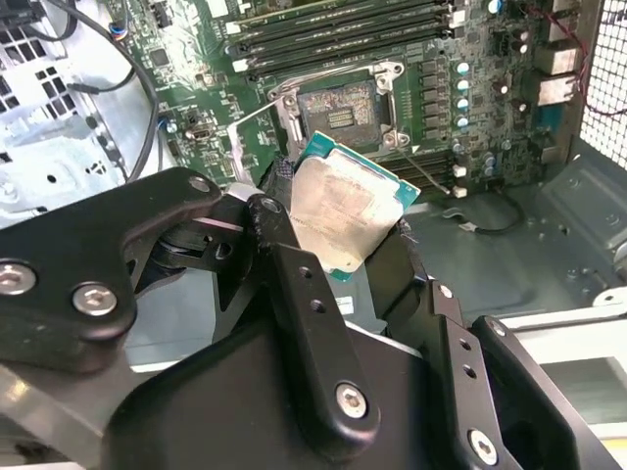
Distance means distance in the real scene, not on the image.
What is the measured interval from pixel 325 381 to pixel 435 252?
256 mm

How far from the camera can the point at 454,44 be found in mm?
272

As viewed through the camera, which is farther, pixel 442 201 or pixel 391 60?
pixel 442 201

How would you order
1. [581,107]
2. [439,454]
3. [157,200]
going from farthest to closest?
[581,107] > [157,200] > [439,454]

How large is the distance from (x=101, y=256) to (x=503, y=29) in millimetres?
298

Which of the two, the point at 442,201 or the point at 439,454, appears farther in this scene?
the point at 442,201

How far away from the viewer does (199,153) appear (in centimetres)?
32.5

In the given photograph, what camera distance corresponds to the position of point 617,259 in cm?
21.4

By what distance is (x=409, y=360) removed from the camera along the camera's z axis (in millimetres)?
88

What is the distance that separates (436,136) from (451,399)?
10.51 inches

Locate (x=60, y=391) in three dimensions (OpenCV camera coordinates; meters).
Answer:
(-0.036, 0.022, 0.055)

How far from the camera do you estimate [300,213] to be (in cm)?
14.5

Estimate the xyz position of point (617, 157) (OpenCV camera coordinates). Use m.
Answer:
(0.188, -0.047, 0.236)

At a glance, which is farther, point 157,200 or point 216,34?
point 216,34

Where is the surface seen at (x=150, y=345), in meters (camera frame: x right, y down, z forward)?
(-0.114, 0.079, 0.273)

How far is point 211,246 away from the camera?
0.342 ft

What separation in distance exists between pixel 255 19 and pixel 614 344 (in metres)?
0.30

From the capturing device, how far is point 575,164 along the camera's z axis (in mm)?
271

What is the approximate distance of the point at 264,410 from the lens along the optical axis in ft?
0.20

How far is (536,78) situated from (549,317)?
0.541 feet

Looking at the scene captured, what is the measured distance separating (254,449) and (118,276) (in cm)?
3.6

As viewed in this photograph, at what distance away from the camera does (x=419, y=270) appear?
0.13 meters

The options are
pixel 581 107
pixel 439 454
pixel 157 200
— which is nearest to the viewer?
pixel 439 454
